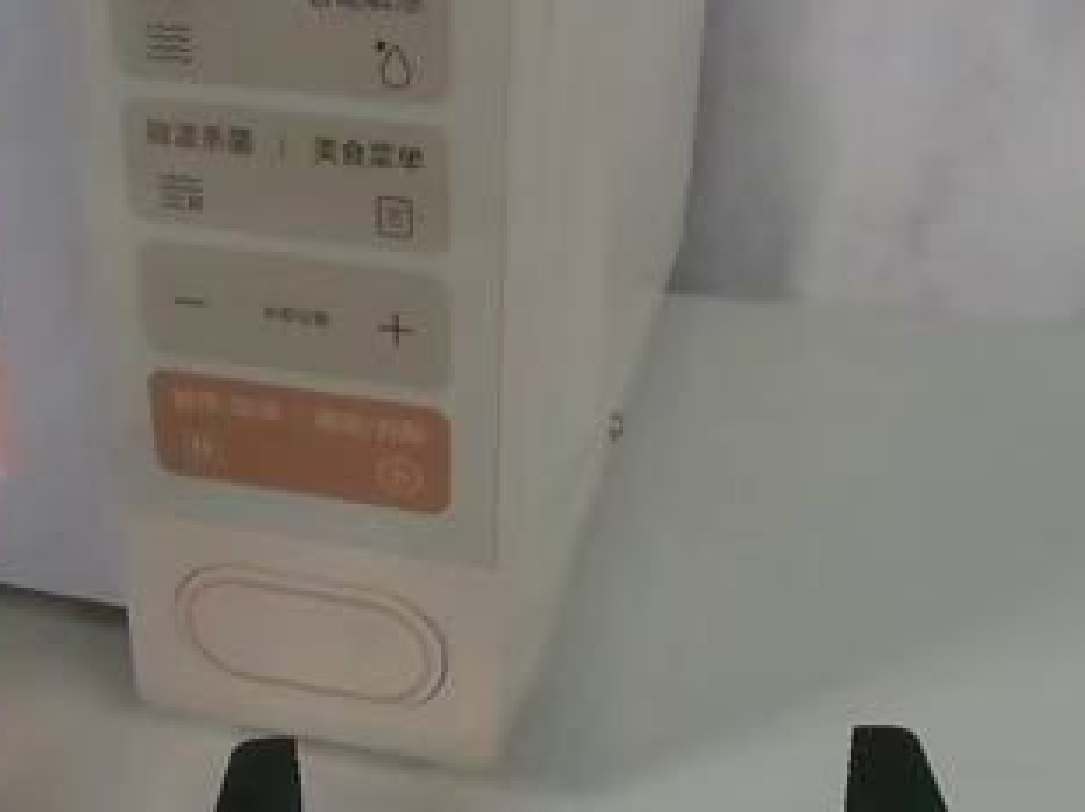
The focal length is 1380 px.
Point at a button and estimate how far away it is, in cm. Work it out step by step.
Location: (274, 631)
Edges: (179, 614), (441, 659)
Size in the image = sqrt((441 - 179)^2 + (659 - 614)^2) = 266 px
True size: about 5.5 cm
Depth = focal length * true size / size in the image = 1380 * 5.5 / 266 = 28.5 cm
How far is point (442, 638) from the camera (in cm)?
27.0
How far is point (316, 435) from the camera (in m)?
0.25
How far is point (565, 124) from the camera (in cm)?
24.1
